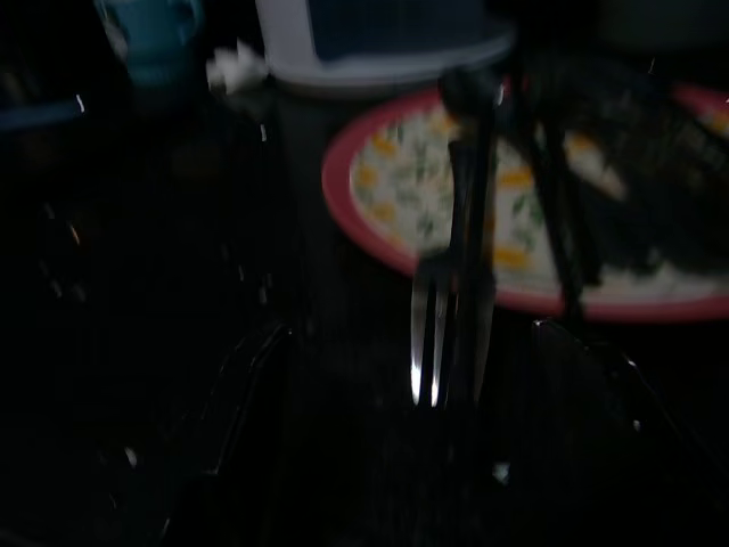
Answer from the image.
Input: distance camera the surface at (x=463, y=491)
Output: About 101 mm from the camera.
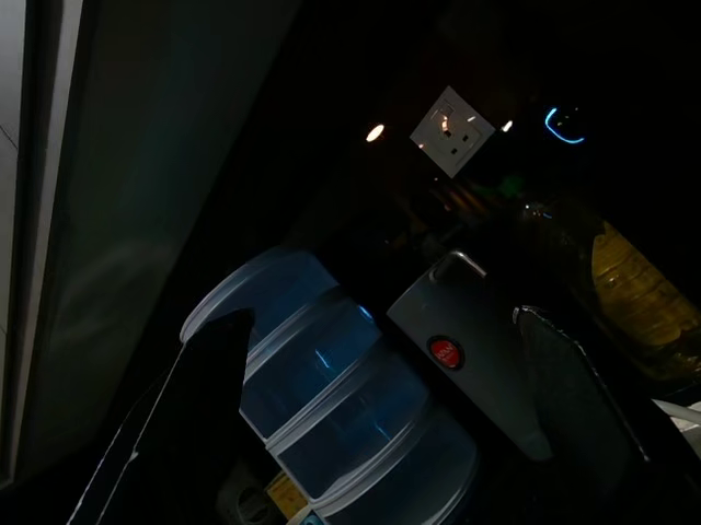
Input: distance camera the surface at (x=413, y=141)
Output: About 628 mm from the camera.
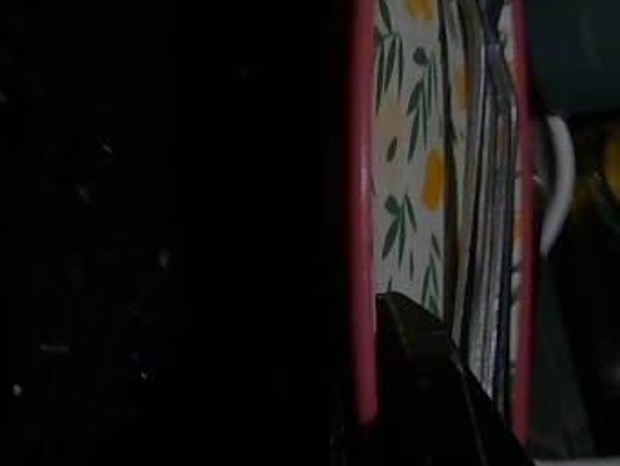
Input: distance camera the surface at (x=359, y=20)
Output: About 77 mm from the camera.
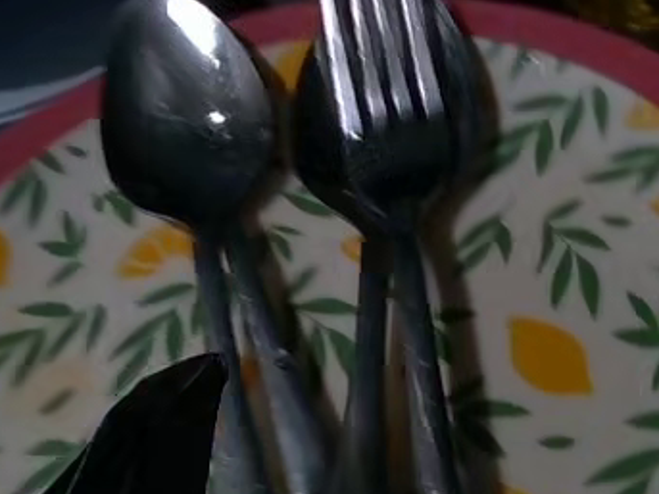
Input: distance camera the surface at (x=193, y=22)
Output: About 194 mm from the camera.
